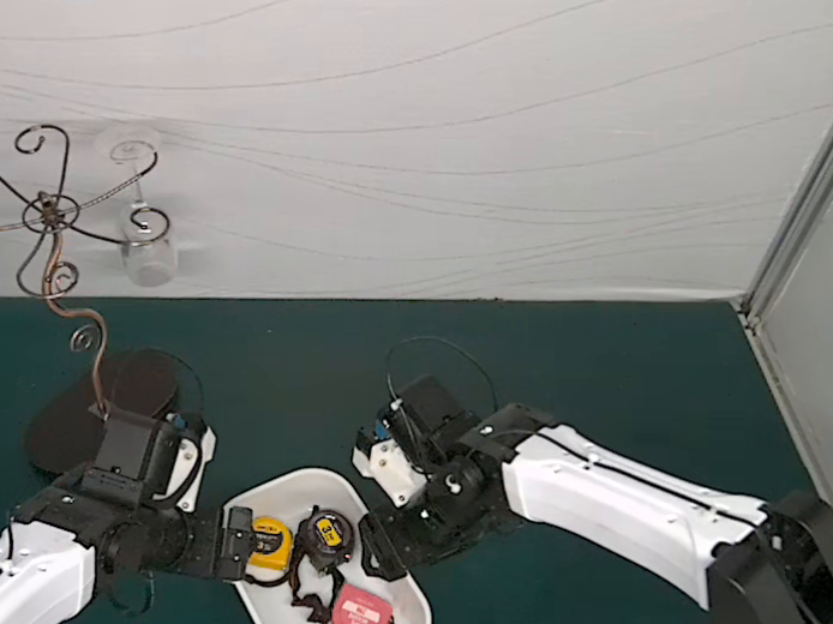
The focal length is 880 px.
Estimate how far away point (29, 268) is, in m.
0.819
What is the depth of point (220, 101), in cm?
102.7
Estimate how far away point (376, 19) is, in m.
0.951
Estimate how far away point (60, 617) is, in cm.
58.9
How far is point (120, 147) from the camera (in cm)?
91.4
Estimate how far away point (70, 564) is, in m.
0.586
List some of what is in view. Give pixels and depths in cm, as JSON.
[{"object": "glass cup", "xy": [149, 257], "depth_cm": 102.7}]
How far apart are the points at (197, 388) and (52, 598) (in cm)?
56.9
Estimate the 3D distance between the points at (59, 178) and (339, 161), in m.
0.362
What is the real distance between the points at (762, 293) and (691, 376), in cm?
17.6
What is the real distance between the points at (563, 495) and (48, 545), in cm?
35.5
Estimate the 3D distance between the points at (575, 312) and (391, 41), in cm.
50.2
